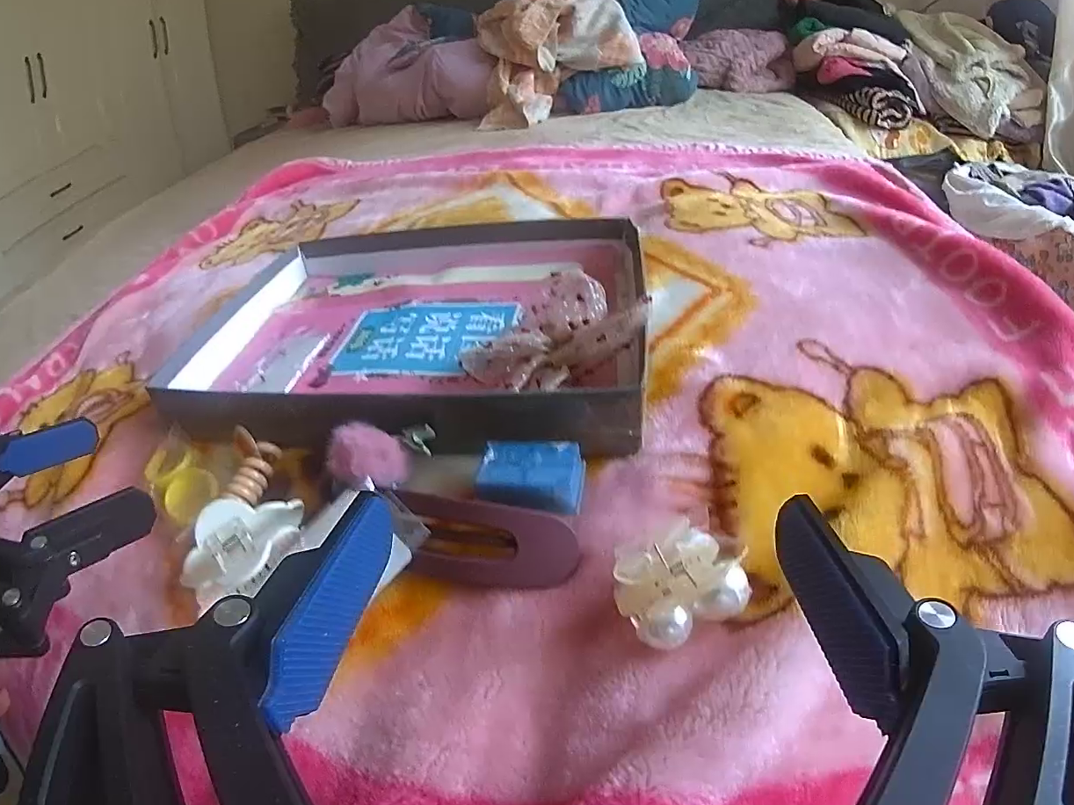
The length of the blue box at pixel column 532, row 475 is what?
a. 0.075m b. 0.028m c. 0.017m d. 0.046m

d. 0.046m

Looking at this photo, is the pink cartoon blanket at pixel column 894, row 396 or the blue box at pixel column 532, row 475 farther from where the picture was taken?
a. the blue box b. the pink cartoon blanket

b. the pink cartoon blanket

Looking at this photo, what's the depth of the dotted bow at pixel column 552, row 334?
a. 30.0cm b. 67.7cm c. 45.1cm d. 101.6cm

a. 30.0cm

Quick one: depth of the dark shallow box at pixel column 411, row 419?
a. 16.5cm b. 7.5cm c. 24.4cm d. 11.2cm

c. 24.4cm

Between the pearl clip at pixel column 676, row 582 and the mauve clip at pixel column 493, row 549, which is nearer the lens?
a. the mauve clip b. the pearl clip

b. the pearl clip

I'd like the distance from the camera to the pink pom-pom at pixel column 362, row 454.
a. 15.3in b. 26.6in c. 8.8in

c. 8.8in

